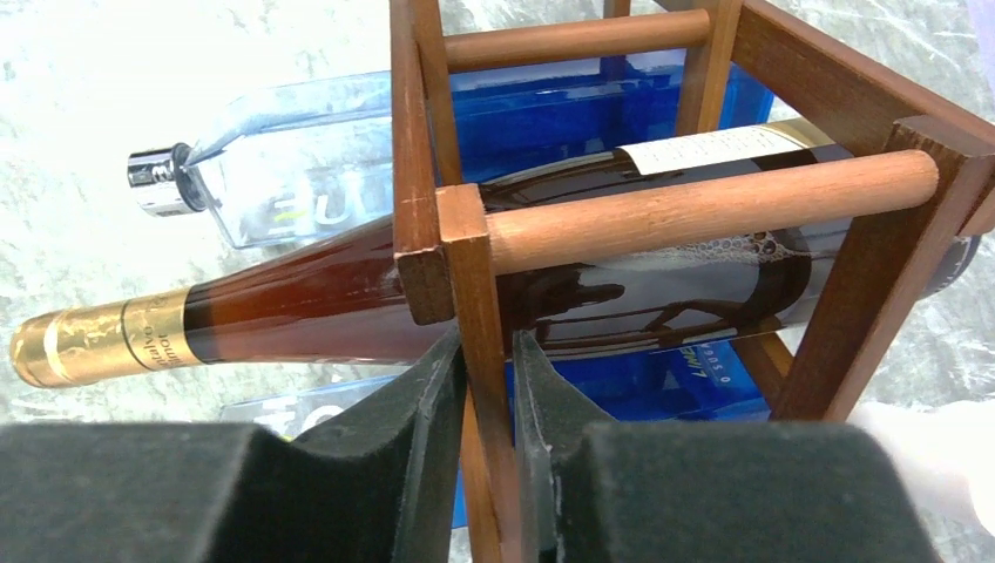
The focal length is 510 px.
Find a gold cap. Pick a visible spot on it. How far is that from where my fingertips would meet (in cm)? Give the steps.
Where the fingertips would meet: at (487, 343), depth ≈ 14.9 cm
Gold cap: at (78, 346), depth ≈ 17.2 cm
Ahead = object depth − fingertip depth = 17.2 − 14.9 = 2.3 cm
Right of the fingertips ≈ -14.1 cm
Down from the fingertips ≈ 0.4 cm
Distance = √(ahead² + right² + down²) = √(2.3² + (-14.1)² + 0.4²) = 14.3 cm
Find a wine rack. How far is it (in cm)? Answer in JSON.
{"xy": [913, 187], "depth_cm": 10.7}
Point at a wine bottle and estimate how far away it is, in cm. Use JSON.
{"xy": [312, 307], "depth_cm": 17.0}
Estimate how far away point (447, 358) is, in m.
0.115
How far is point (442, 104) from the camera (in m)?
0.176
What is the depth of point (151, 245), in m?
0.314
